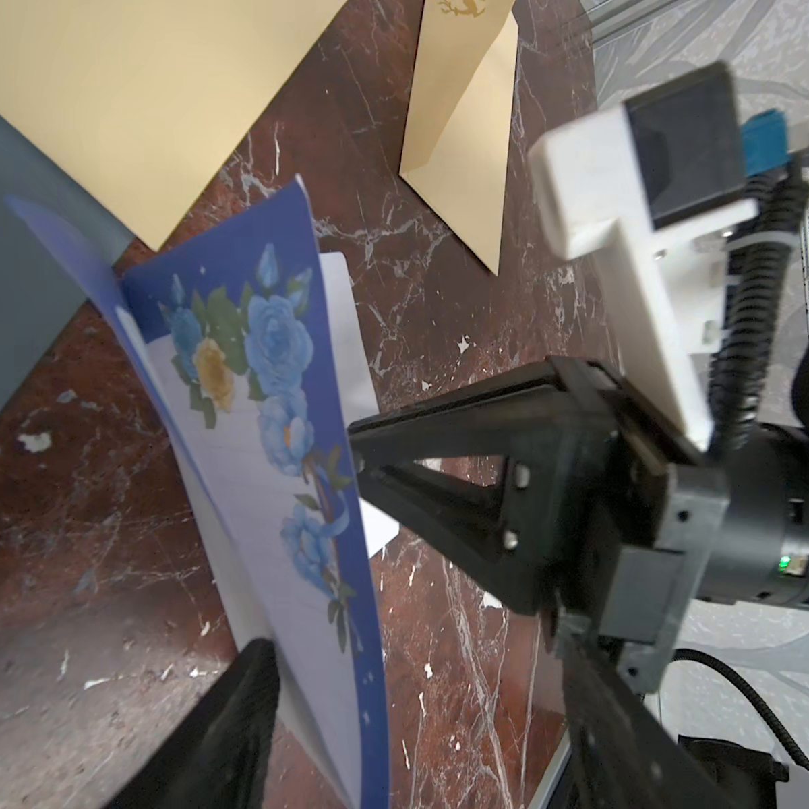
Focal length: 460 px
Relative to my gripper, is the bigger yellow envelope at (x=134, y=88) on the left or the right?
Pretty sure it's left.
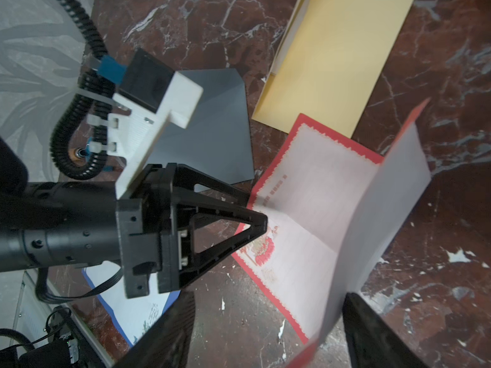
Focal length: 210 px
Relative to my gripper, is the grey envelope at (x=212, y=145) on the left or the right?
Pretty sure it's left.
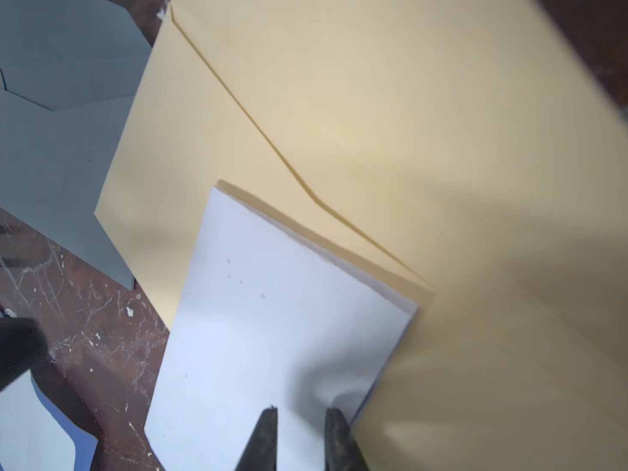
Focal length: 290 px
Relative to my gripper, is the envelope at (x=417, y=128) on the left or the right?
Pretty sure it's right.
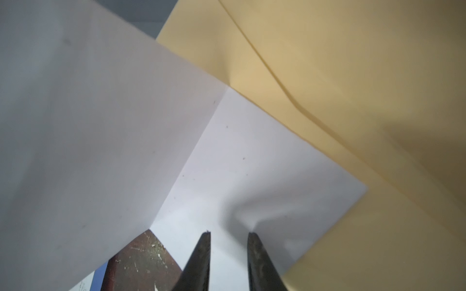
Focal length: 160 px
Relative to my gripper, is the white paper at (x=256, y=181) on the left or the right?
Pretty sure it's right.
